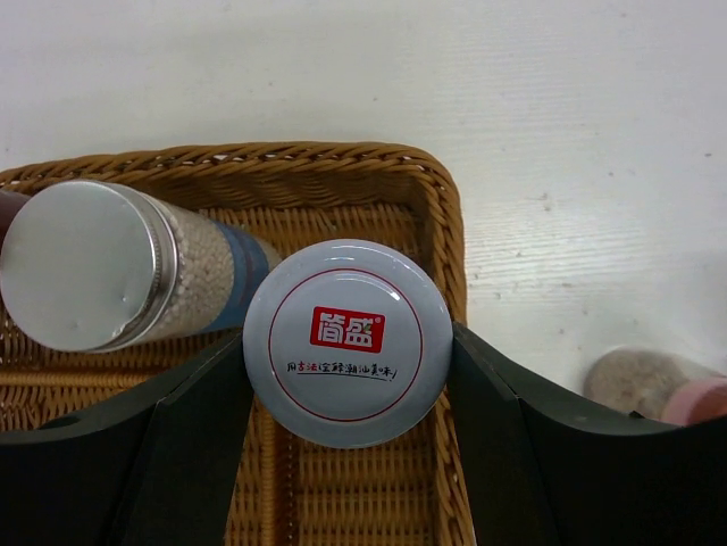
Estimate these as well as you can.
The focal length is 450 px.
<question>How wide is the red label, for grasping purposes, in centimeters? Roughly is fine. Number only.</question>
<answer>1</answer>
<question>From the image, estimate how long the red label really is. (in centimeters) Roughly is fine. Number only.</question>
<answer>2</answer>
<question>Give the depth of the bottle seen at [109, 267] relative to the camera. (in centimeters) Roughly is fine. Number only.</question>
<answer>15</answer>
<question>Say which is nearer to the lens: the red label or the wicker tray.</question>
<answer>red label</answer>
